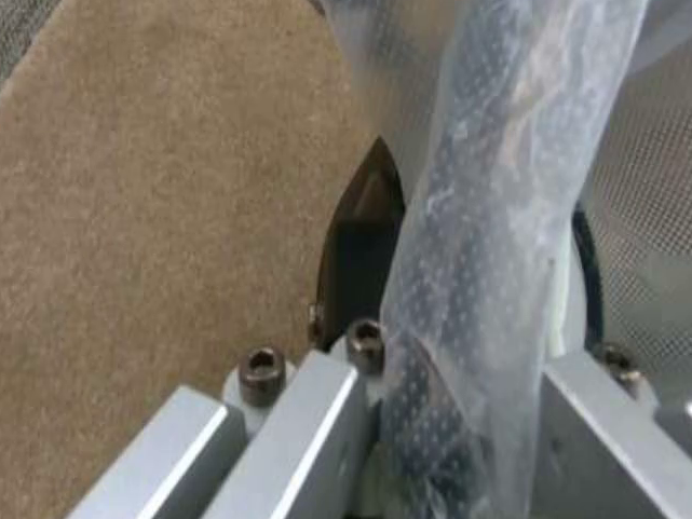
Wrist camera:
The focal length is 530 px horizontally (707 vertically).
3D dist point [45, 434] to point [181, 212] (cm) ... 14.5
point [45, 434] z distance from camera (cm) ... 34.3
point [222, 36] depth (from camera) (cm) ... 45.5
